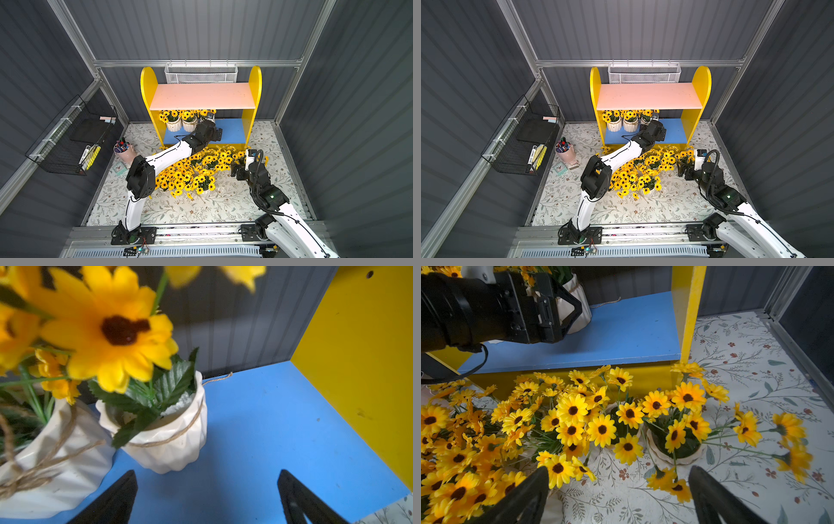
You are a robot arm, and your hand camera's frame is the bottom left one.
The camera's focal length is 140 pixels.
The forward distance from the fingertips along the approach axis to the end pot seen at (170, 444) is 1.7cm.
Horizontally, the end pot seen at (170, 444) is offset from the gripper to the left.
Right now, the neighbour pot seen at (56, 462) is 10.1cm from the gripper tips.
